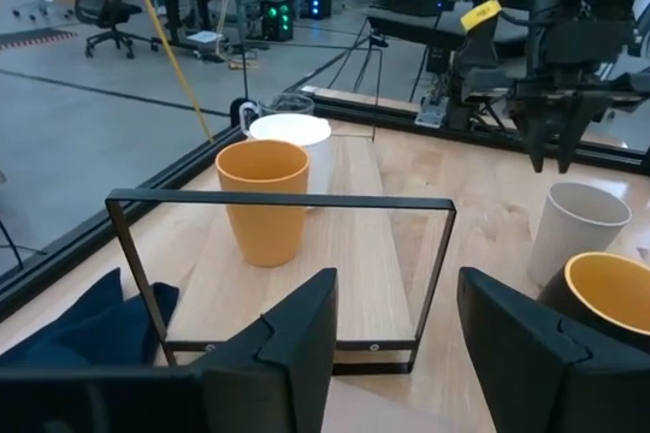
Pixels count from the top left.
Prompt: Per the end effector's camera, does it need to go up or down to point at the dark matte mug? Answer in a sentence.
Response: In my own camera frame, to point at the dark matte mug I have to go down.

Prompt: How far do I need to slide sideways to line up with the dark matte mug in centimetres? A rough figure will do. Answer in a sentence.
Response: The lateral offset of the dark matte mug from the gripper fingertips is 20 centimetres right.

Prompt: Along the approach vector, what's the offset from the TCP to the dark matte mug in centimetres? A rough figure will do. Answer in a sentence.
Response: Only counting the approach direction, the dark matte mug is forward of the fingertip plane by 20 centimetres.

